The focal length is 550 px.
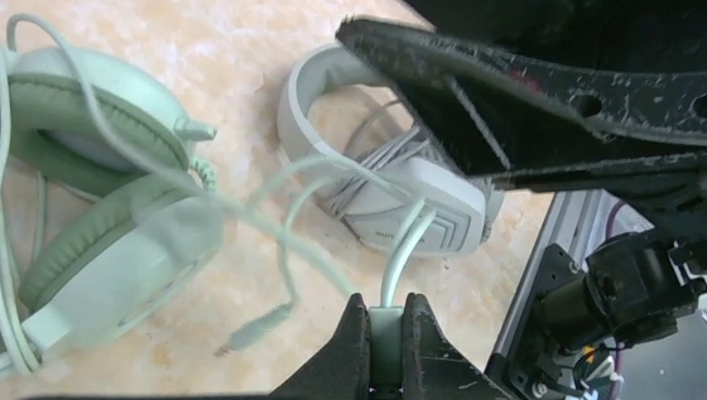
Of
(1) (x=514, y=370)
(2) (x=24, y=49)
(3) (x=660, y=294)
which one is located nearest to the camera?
(2) (x=24, y=49)

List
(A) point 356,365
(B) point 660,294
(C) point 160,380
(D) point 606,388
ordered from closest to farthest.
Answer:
(A) point 356,365, (C) point 160,380, (B) point 660,294, (D) point 606,388

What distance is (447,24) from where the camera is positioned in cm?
21.0

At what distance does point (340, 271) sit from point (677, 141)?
0.30 m

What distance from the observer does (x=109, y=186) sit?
1.058 ft

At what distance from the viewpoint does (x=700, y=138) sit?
0.15 meters

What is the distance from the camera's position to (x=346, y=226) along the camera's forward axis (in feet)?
1.48

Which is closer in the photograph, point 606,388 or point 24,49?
point 24,49

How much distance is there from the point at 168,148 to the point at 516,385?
1.135 feet

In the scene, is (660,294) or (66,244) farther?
(660,294)

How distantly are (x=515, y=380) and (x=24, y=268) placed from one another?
0.38 meters

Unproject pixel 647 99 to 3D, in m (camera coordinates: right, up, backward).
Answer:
(0.087, 0.030, -0.157)

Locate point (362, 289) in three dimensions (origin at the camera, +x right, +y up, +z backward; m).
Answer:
(0.008, -0.071, -0.427)

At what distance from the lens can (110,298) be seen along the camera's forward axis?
0.25 metres

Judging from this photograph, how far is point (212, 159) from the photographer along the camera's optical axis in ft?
1.35

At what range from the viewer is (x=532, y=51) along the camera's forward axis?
0.21 meters

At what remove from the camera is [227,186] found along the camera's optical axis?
1.332ft

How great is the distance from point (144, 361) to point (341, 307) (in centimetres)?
14.3

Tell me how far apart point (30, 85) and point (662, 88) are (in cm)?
26.9

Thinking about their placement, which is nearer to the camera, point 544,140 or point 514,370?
point 544,140

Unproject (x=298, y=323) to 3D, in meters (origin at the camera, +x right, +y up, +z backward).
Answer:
(-0.038, -0.088, -0.384)

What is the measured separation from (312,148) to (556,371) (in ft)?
1.01

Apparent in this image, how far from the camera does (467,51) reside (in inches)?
6.65
